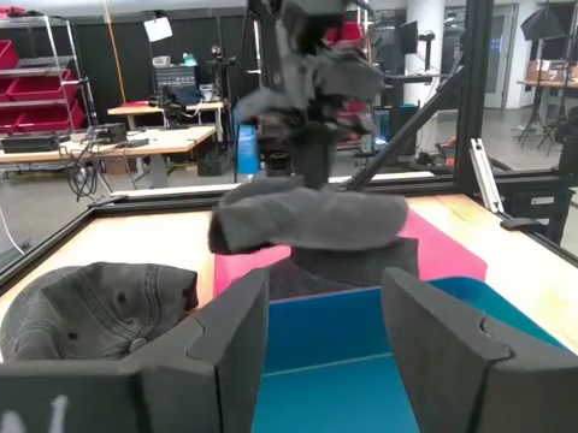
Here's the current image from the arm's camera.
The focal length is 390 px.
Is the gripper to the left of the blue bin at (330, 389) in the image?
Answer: Yes.
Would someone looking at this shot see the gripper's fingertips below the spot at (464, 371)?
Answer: No.
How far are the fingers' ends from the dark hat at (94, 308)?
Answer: 36.6 cm.
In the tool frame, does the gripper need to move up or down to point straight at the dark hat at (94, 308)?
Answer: Down.
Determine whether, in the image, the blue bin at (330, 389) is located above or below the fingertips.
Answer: Below.
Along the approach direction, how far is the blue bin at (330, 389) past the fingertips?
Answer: 15.2 cm.
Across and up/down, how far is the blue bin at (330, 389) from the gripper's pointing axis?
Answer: Right 2.0 cm / down 18.0 cm.
